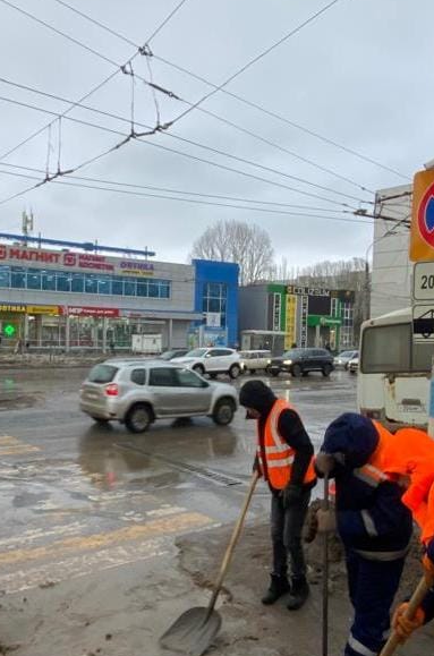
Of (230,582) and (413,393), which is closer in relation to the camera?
(230,582)

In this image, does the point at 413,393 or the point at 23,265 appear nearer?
the point at 413,393

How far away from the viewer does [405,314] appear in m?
9.88

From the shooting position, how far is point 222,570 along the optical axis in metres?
4.30

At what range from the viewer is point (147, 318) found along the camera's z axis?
47.4 meters

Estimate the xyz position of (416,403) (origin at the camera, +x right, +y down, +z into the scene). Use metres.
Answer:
(2.91, 1.10, 8.73)

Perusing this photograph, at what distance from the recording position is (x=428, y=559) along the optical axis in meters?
2.20

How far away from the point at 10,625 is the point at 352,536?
2561mm

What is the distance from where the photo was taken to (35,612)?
4656 mm

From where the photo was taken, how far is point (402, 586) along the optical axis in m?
4.74

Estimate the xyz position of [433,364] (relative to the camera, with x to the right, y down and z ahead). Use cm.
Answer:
(171, 28, 470)

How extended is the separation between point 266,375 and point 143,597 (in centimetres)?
2918

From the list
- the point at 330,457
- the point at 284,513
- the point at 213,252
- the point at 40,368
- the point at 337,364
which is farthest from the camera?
the point at 213,252

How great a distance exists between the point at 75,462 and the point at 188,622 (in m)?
6.41

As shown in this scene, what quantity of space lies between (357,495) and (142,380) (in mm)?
10839

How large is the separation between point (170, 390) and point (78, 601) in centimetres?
943

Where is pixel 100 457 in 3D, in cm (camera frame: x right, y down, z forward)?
(-194, 218, 1069)

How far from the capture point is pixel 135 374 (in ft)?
45.6

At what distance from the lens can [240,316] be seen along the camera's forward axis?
63.0 meters

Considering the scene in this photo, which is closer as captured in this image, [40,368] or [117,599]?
[117,599]

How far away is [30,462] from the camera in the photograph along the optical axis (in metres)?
10.2

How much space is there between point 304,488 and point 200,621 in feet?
3.98

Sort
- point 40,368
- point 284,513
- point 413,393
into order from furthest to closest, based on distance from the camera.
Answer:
point 40,368 → point 413,393 → point 284,513
